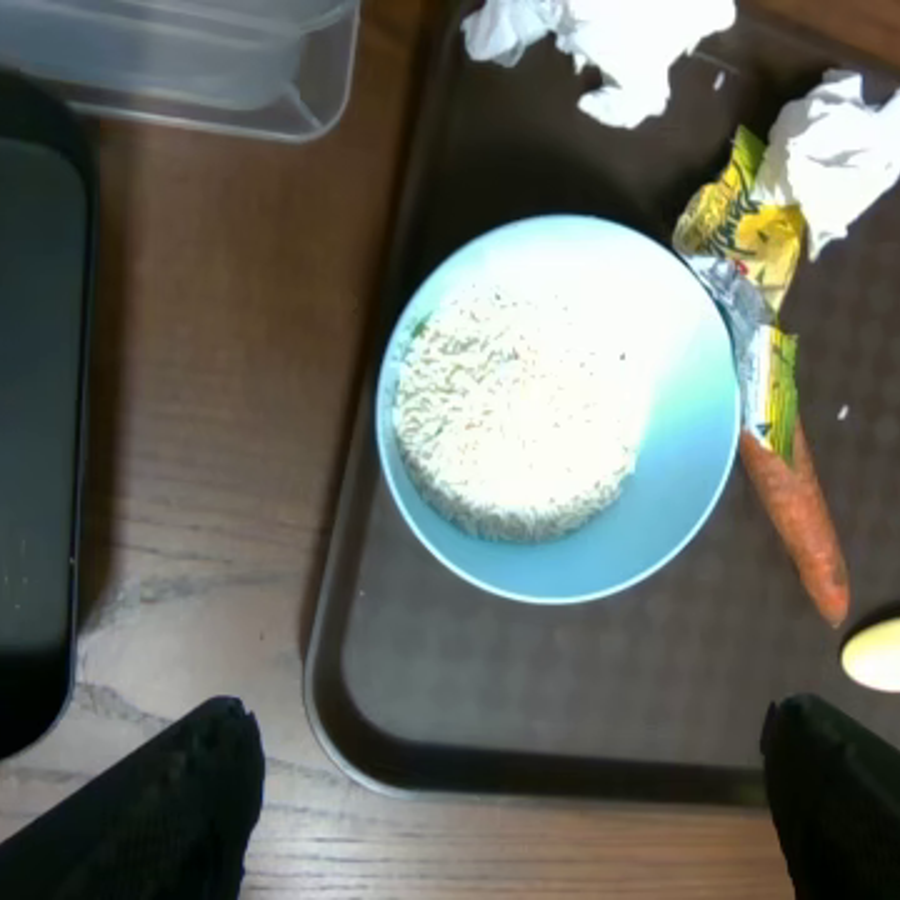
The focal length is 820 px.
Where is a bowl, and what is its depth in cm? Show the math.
Location: (581, 253)
Opposite edges: (557, 216), (557, 603)
Span in the image = 603 − 216 = 387 px
Actual span ≈ 12.1 cm
Depth = focal length × actual span ÷ span in the image = 820 × 12.1 ÷ 387 = 25.6 cm
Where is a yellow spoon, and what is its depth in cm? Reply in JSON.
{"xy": [896, 651], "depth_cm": 34.8}
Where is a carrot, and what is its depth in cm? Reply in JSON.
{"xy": [803, 508], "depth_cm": 30.9}
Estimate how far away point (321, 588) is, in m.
0.280
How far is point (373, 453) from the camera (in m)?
0.278
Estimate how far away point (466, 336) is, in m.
0.273
